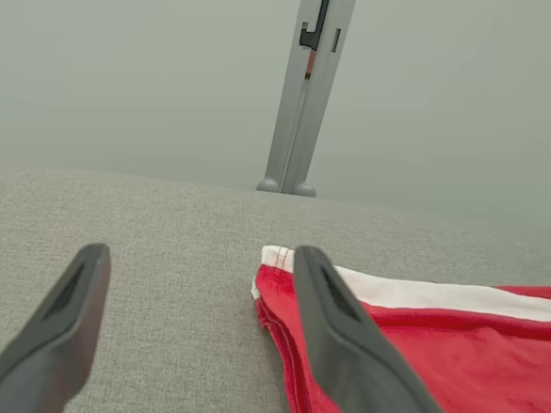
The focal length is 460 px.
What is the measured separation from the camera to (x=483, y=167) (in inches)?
34.67

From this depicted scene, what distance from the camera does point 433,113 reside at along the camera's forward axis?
32.27 inches

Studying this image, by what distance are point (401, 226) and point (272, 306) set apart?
24.1cm

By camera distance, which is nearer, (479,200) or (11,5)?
(11,5)

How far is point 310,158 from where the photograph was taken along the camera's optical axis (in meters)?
0.830

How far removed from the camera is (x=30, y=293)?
28.0 cm

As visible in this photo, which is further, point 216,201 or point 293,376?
point 216,201

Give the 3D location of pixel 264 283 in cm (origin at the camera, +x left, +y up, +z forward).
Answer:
(0.8, -5.0, 29.7)

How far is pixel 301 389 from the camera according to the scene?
0.233 meters

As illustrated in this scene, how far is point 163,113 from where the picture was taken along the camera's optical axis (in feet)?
2.458

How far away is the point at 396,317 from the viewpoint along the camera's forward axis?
30.5 centimetres

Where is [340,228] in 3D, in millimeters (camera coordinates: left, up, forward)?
(-59, -20, 448)

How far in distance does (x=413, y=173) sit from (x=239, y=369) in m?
0.673

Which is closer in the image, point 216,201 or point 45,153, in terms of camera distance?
point 216,201

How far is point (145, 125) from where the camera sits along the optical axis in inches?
29.70

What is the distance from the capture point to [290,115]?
0.789 meters

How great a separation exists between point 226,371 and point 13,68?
64.5cm

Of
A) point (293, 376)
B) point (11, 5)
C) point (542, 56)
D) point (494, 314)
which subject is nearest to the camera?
point (293, 376)

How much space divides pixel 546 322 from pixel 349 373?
295 millimetres

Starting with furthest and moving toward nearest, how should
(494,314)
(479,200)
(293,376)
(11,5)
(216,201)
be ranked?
(479,200)
(11,5)
(216,201)
(494,314)
(293,376)

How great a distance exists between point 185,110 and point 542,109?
0.585 meters

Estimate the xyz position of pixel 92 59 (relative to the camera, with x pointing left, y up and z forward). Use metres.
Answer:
(0.284, 0.232, 0.692)

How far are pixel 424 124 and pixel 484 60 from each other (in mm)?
124
